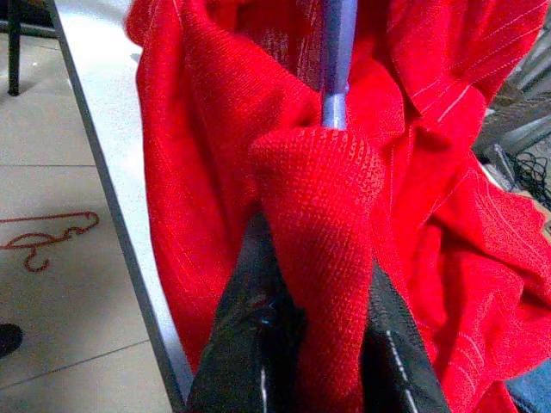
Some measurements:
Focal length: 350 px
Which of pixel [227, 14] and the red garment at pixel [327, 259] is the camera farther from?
Pixel [227, 14]
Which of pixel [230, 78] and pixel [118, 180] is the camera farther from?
Pixel [118, 180]
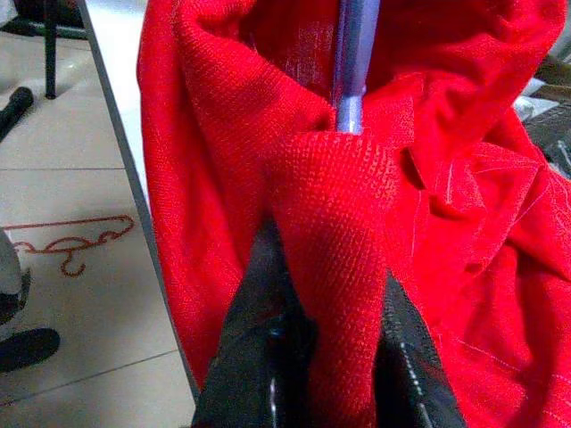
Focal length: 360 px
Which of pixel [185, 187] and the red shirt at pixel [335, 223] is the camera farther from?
Pixel [185, 187]
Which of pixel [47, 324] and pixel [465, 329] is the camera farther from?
Pixel [47, 324]
